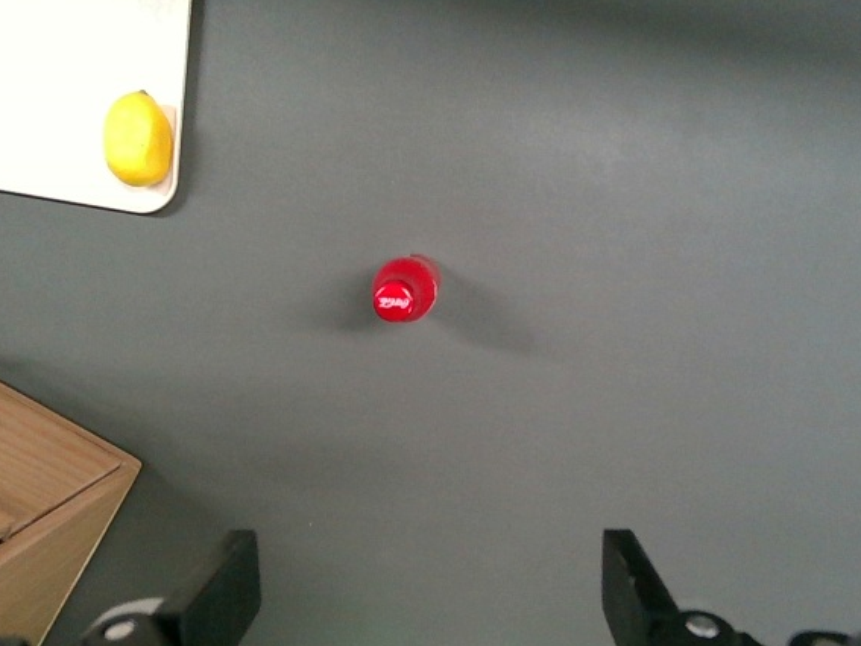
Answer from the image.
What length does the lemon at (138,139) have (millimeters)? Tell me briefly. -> Judging from the image, the lemon at (138,139) is about 81mm long.
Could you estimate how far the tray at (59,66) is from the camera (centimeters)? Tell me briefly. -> From where the picture was taken, the tray at (59,66) is about 53.7cm away.
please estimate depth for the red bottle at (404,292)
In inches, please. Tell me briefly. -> The estimated depth of the red bottle at (404,292) from the camera is 15.6in.
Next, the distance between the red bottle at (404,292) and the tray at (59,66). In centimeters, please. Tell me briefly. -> Taking depth into account, the red bottle at (404,292) and the tray at (59,66) are 42.5cm apart.
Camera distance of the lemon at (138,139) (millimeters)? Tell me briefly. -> The distance between the lens and the lemon at (138,139) is 508mm.
